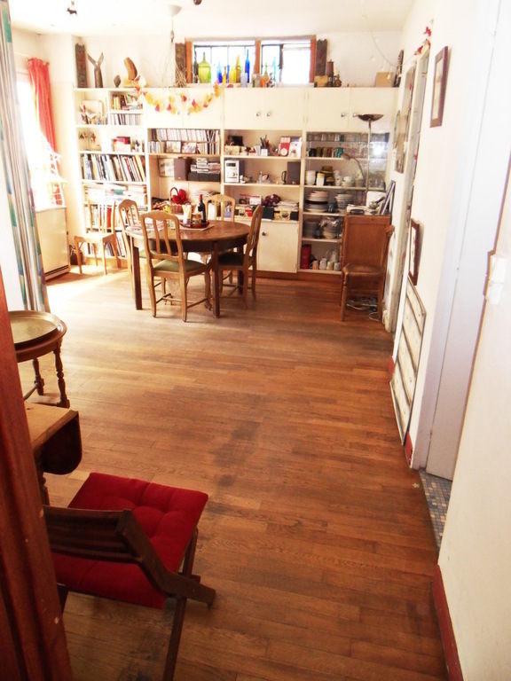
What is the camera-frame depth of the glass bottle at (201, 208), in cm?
504.8
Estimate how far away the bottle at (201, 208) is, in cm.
504.8
